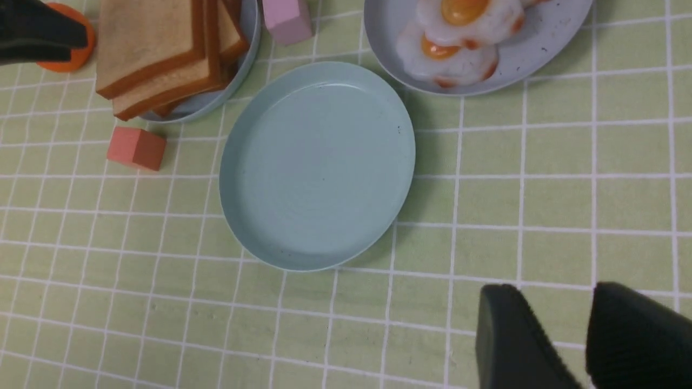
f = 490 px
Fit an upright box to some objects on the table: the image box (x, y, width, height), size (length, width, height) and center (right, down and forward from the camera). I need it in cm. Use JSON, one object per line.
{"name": "red cube", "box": [107, 126, 60, 45], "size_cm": [3.8, 3.6, 3.4], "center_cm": [-21.0, -4.4, 50.4]}

